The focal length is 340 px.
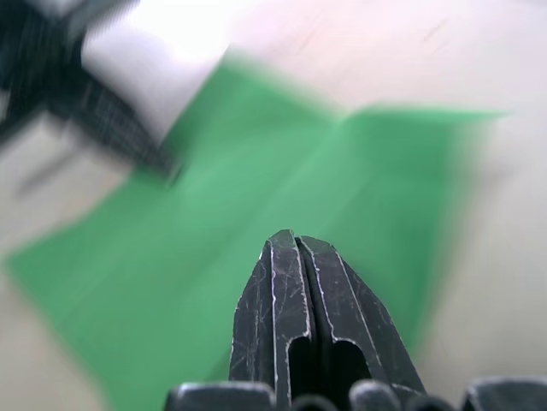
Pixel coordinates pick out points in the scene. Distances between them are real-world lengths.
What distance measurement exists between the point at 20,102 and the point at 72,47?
0.112 ft

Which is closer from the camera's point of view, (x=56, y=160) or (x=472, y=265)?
(x=472, y=265)

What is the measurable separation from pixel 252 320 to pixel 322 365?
0.015 m

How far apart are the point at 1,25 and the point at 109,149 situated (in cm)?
5.9

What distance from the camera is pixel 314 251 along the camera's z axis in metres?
0.079

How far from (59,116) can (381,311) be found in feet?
0.537

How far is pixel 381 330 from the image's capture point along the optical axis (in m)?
0.062

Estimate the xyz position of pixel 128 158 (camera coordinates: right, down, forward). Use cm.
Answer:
(-6.6, -2.1, 15.2)

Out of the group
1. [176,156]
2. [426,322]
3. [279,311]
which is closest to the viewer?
[279,311]

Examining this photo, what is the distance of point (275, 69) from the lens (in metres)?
0.194

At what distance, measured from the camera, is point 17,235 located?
0.171 meters

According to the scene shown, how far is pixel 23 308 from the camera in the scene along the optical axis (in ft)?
0.467

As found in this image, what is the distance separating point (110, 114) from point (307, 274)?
0.123 m

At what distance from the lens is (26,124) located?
15.6cm

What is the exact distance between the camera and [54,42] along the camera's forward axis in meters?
0.137

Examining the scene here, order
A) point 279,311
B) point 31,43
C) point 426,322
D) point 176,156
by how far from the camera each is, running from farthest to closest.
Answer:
1. point 176,156
2. point 31,43
3. point 426,322
4. point 279,311

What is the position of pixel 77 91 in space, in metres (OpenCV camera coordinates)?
(-0.089, -0.051, 0.149)

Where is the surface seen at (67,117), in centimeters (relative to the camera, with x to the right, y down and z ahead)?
(-9.5, -3.9, 15.2)

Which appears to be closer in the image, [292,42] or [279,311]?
[279,311]

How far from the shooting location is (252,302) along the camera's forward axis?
2.64 inches

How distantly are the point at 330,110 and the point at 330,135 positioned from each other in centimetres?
1.9

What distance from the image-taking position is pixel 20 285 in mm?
149

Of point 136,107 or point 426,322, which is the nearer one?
point 426,322
